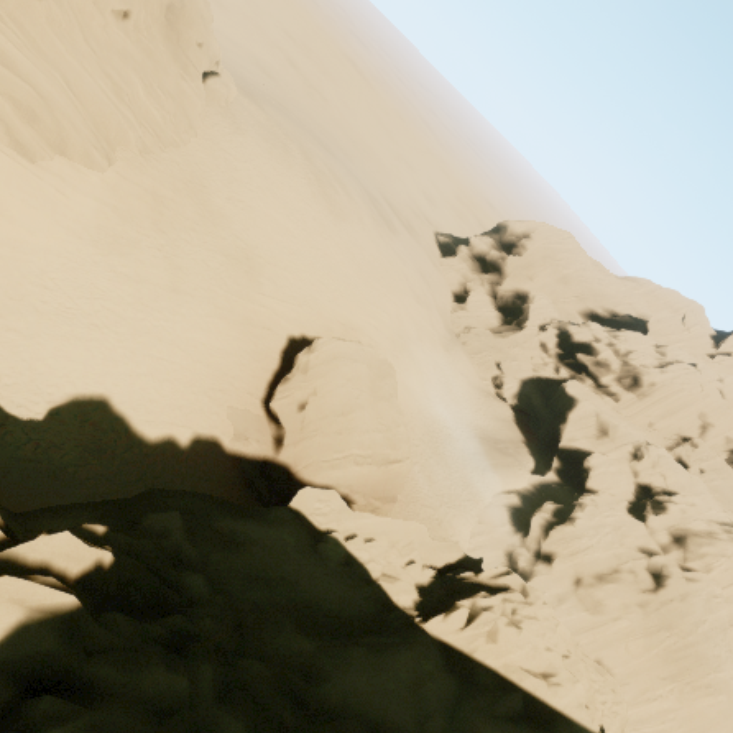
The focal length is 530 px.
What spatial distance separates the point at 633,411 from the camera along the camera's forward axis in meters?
56.6

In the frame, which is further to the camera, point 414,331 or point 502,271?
point 502,271

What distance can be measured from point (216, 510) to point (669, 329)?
67208mm

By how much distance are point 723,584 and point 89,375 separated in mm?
42271

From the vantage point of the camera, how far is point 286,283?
33.9 meters

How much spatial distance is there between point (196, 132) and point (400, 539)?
93.4 ft

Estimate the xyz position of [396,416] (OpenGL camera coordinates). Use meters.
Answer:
(1.63, -2.92, -30.67)

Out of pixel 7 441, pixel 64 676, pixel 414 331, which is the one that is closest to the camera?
pixel 64 676

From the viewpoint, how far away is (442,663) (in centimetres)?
1427

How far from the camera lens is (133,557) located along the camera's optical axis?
9210 millimetres

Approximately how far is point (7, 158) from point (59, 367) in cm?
914

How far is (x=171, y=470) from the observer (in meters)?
22.5

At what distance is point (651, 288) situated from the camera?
273ft

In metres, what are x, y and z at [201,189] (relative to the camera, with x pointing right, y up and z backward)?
(-10.02, 10.60, -31.05)

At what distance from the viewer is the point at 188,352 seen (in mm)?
25557

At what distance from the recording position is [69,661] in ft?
19.0

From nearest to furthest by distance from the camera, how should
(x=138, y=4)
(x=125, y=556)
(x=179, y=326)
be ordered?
(x=125, y=556) < (x=179, y=326) < (x=138, y=4)

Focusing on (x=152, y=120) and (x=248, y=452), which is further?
(x=152, y=120)

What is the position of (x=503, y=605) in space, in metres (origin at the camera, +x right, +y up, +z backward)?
(4.29, -7.62, -17.00)

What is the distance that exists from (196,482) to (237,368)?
6.83 meters

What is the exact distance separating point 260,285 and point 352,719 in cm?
2503

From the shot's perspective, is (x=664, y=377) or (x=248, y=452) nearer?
(x=248, y=452)

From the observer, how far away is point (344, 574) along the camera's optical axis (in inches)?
616
